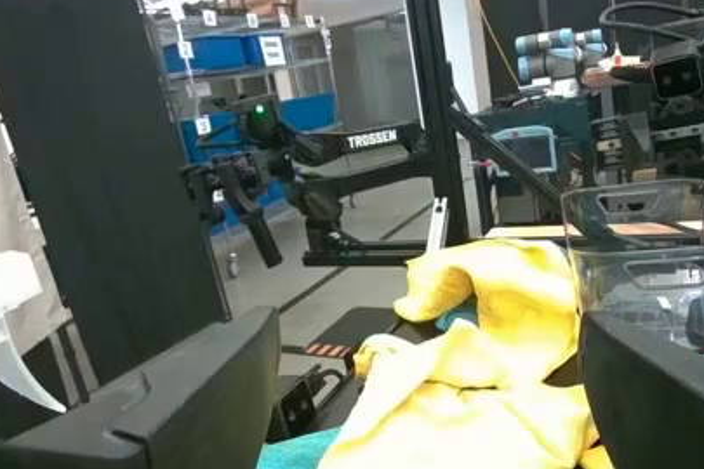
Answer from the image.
Operator: To push the cloth located at x=461, y=429 off the nearer of the photo's left and right edges, which side of it do I poke, right or left?
Robot: Left
Operator: Is the cloth located at x=461, y=429 closer to the image's left edge than to its right edge?
Robot: No
